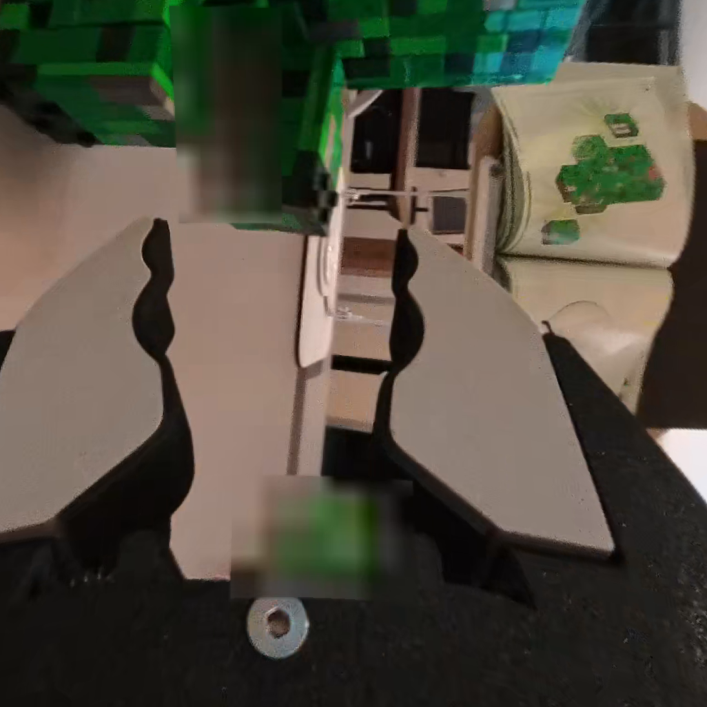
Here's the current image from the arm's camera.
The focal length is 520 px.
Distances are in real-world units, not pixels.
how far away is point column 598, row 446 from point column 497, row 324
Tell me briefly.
2.6 cm or so.
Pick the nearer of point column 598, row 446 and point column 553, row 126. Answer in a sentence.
The closer one is point column 598, row 446.
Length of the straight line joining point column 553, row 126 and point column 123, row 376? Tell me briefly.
Approximately 47.5 cm.
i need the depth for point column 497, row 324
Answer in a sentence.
I'd estimate 9.7 cm.
